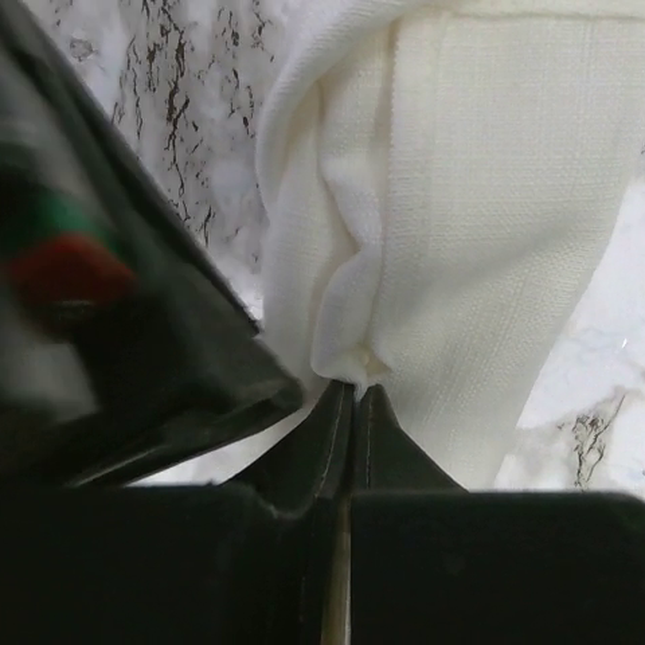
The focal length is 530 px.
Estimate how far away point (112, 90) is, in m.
0.133
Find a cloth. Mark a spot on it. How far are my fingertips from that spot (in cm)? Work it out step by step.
Where the fingertips would meet: pixel (364, 395), depth ≈ 14.9 cm
Cloth: pixel (450, 144), depth ≈ 11.0 cm
Ahead = object depth - fingertip depth = 11.0 - 14.9 = -3.9 cm
Right of the fingertips ≈ 2.0 cm
Down from the fingertips ≈ -5.7 cm
Straight-line distance = sqrt(ahead^2 + right^2 + down^2) = sqrt((-3.9)^2 + 2.0^2 + (-5.7)^2) = 7.2 cm
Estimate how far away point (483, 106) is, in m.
0.109
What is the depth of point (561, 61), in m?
0.108
